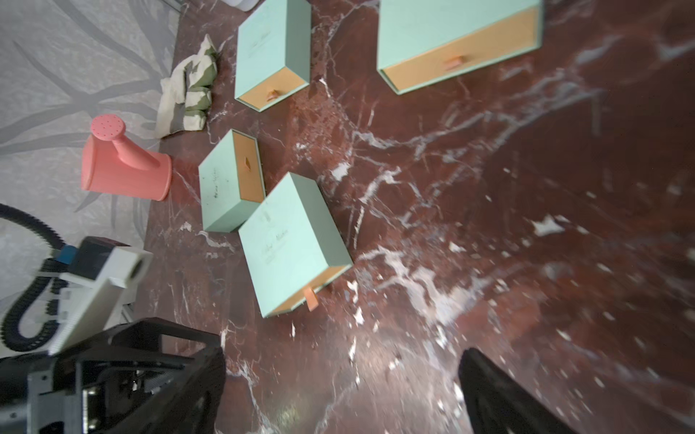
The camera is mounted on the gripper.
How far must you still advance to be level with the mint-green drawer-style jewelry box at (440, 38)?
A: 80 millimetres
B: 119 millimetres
B: 119 millimetres

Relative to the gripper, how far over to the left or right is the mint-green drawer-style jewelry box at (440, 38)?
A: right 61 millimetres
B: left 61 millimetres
A: right 61 millimetres

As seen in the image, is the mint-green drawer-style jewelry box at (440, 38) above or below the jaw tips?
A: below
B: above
B: above

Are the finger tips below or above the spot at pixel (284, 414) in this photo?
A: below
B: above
B: above

